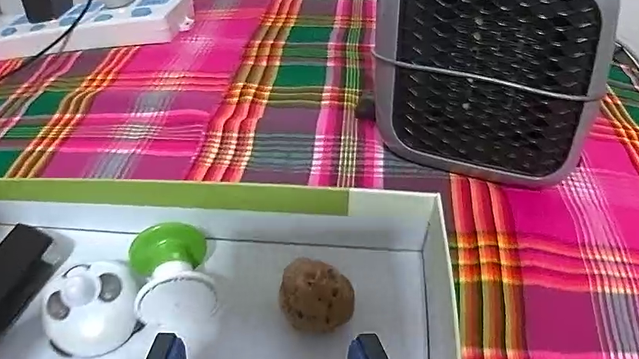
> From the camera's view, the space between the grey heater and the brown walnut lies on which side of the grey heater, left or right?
Left
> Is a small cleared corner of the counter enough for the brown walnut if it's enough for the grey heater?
Yes
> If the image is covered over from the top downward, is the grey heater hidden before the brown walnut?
Yes
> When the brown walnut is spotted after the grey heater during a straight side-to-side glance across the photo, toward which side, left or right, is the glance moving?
Left
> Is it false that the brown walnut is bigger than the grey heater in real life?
Yes
